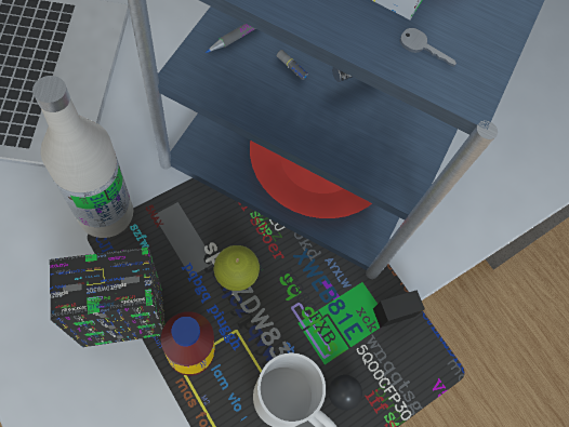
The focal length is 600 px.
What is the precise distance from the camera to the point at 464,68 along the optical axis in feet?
1.621

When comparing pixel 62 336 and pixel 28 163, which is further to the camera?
pixel 28 163

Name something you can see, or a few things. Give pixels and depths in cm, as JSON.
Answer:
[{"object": "bottle", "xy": [188, 343], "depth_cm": 64.1}, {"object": "block", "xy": [398, 308], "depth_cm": 77.6}, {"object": "laptop", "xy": [13, 55], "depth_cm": 90.1}, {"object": "mug", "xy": [292, 394], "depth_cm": 76.0}]

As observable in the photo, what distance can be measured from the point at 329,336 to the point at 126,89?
48.1 centimetres

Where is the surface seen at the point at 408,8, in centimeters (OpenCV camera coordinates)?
(10.4, -17.3, 49.7)

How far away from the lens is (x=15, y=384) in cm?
73.7

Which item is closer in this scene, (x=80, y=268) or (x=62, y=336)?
(x=80, y=268)

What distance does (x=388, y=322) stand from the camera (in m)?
0.786

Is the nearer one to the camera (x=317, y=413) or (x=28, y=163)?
(x=317, y=413)

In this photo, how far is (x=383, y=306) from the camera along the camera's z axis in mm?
775

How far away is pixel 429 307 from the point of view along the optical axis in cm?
172.4

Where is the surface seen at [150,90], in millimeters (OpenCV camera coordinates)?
(-153, -141, 681)

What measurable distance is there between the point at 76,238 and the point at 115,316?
21.4 cm

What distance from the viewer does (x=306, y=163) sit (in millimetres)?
664

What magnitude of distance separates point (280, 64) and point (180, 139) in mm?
230

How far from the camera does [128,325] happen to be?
69.4 centimetres

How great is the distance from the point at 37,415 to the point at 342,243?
44.2 centimetres

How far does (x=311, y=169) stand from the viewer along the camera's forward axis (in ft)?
2.196
